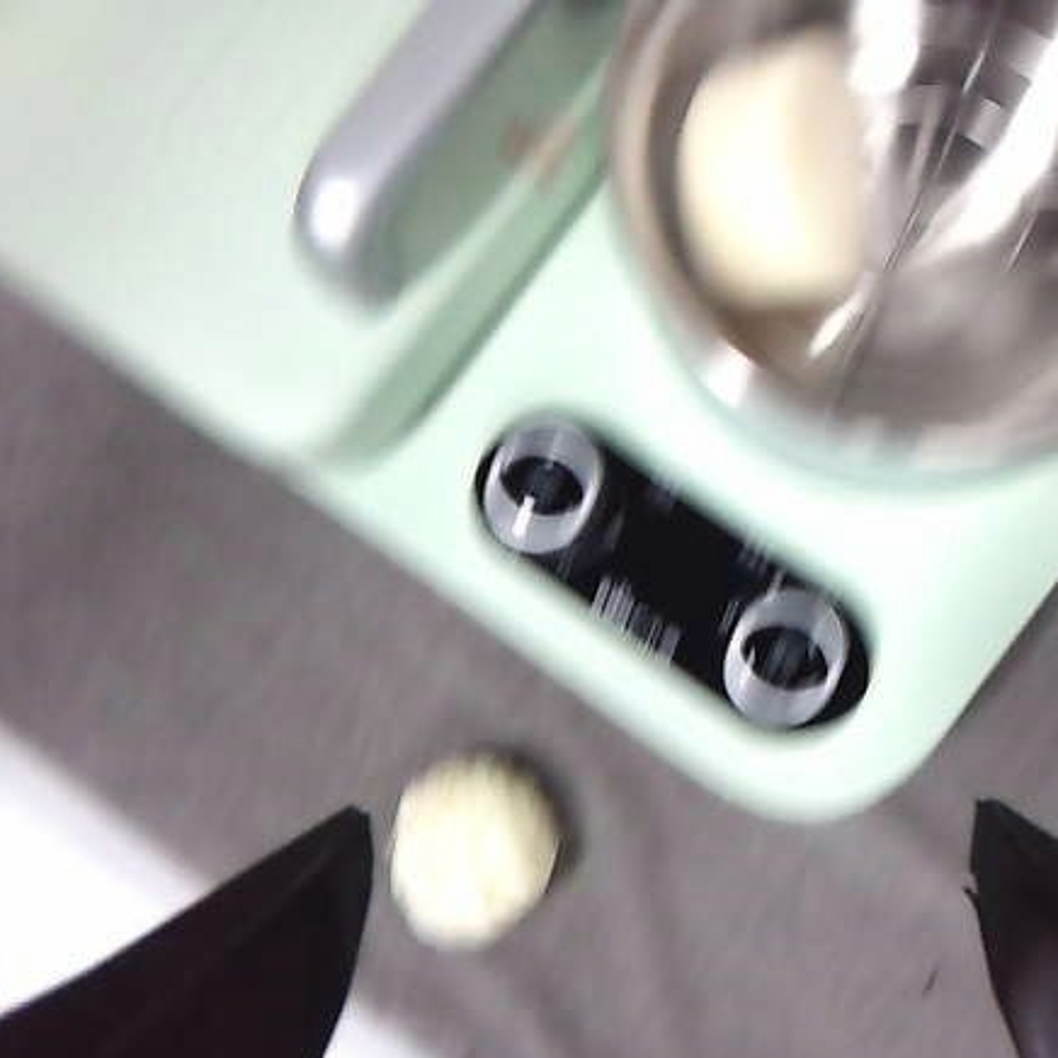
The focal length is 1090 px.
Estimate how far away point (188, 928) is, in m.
0.094
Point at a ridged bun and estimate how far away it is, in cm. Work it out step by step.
Pixel: (476, 845)
Edges: (394, 851), (559, 851)
Span in pixels = 559 - 394 = 165 px
Actual span ~ 5.3 cm
Distance = focal length * actual span / span in pixels = 1090 * 5.3 / 165 = 35.0 cm
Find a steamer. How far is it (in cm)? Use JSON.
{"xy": [979, 365], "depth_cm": 27.0}
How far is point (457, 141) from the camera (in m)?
0.286
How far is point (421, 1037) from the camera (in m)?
0.376
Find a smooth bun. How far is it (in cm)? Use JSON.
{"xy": [772, 171], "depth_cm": 26.1}
